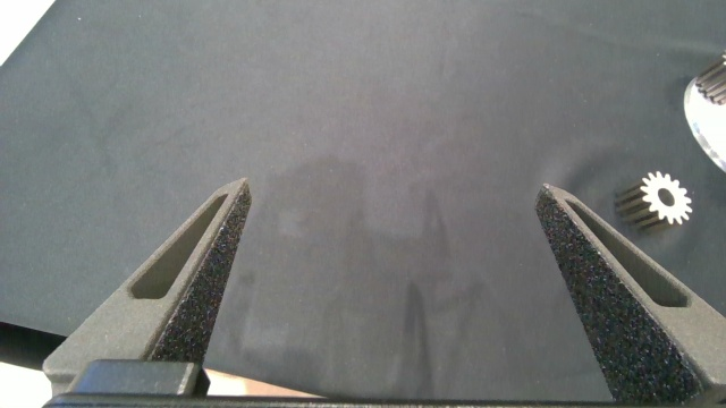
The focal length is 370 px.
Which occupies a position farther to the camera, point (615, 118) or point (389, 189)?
point (615, 118)

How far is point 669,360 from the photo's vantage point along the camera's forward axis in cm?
6.8

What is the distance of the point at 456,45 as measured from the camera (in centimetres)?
31.8

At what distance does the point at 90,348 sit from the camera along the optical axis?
0.213 feet

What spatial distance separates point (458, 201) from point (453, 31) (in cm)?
16.2

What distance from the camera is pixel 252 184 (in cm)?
23.7

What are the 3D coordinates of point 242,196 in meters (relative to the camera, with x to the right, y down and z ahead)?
(-0.038, -0.002, 0.117)

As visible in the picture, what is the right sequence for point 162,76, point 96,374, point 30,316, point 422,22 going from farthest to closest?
point 422,22 > point 162,76 > point 30,316 > point 96,374

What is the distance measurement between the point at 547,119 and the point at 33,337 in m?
0.373

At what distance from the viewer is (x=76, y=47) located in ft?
0.807

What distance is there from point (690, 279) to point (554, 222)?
0.256 meters

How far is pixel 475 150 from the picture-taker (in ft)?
0.924

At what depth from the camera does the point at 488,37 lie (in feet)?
1.080

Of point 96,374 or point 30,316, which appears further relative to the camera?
point 30,316

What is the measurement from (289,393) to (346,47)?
0.815ft

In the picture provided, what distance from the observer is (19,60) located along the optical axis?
9.25 inches

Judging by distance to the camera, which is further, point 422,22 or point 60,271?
point 422,22

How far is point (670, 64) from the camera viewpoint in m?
0.368

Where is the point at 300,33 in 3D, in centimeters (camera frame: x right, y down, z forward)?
(-4.9, -13.4, 28.8)

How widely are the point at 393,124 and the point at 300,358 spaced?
0.564ft

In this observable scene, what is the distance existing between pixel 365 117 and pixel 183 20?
0.502 ft

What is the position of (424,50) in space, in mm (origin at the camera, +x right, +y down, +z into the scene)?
(52, -129, 308)

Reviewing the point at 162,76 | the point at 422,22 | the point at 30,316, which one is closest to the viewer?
the point at 30,316
